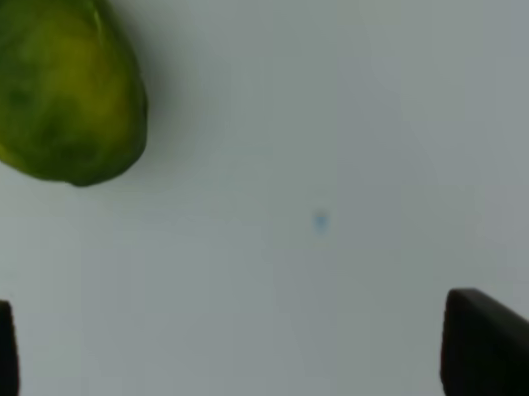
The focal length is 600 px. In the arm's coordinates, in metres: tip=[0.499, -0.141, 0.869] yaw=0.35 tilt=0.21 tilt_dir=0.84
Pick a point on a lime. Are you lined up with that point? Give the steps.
Lime: pixel (34, 69)
Where the gripper would land: (157, 155)
Offset right in the picture ~ -0.040 m
Offset up in the picture ~ 0.043 m
Picture right, in the arm's axes = (cos(yaw), sin(yaw)) = (cos(0.35), sin(0.35)) = (0.939, 0.343)
Picture up, in the arm's axes = (-sin(yaw), cos(yaw)) = (-0.343, 0.939)
Move = offset right * picture right + offset up * picture up = -0.040 * (0.939, 0.343) + 0.043 * (-0.343, 0.939) = (-0.052, 0.027) m
Target = tip + move = (0.499, -0.141) + (-0.052, 0.027) = (0.447, -0.114) m
Distance to move = sqrt((-0.052)**2 + 0.027**2) = 0.059 m
Lined up (within 0.02 m)? 0.059 >= 0.02, so no
